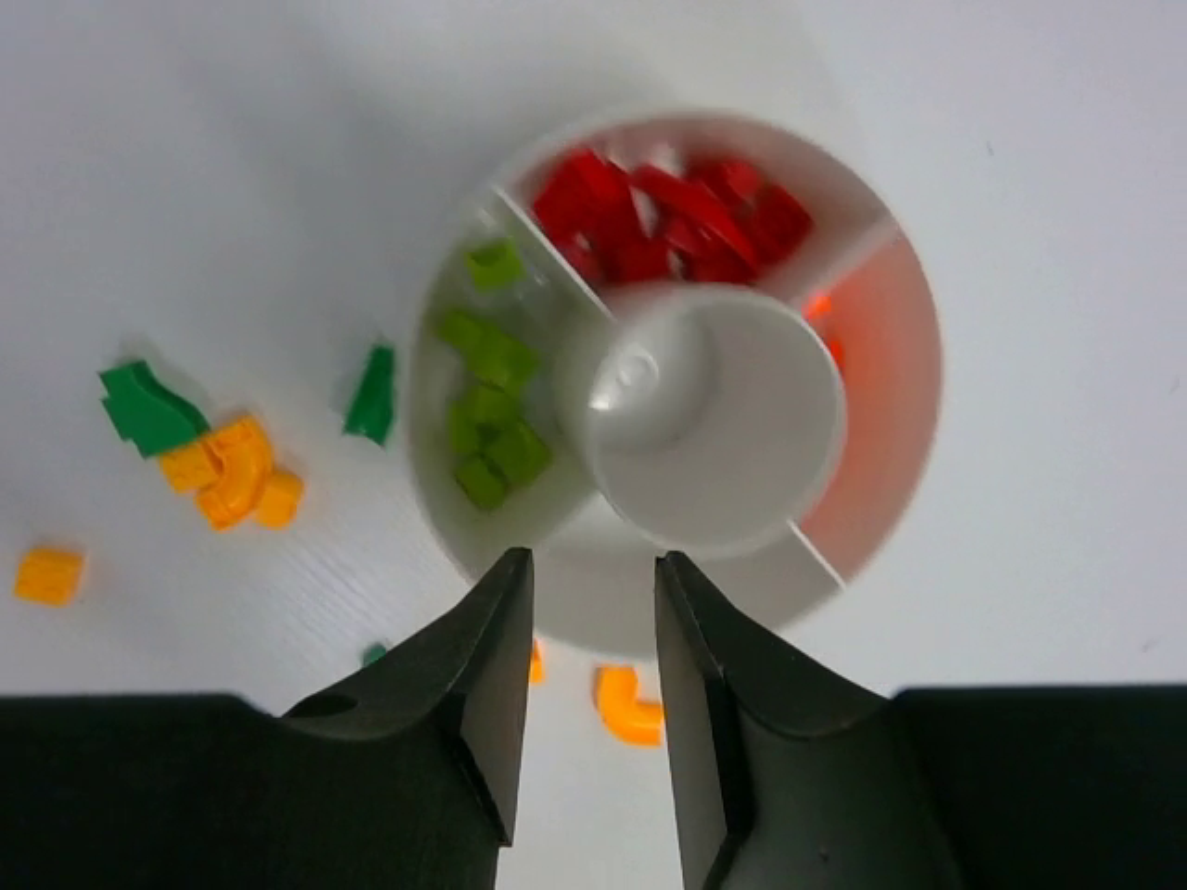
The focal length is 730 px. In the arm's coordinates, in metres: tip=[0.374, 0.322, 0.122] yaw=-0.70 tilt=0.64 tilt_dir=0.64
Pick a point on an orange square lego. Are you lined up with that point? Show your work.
Orange square lego: at (47, 575)
Spot straight below the gripper: (556, 478)
Error right in the picture ≈ -0.173 m
Error up in the picture ≈ -0.045 m
Picture right, in the arm's axes = (cos(yaw), sin(yaw)) = (cos(-0.70), sin(-0.70)) = (0.765, -0.644)
Picture up, in the arm's axes = (-sin(yaw), cos(yaw)) = (0.644, 0.765)
Move = error right × picture right + error up × picture up = -0.173 × (0.765, -0.644) + (-0.045) × (0.644, 0.765) = (-0.161, 0.077) m
New position = tip + move = (0.374, 0.322) + (-0.161, 0.077) = (0.213, 0.399) m
Distance to move = √((-0.161)² + 0.077²) = 0.178 m
Lined up (within 0.02 m)? 0.178 ≥ 0.02, so no
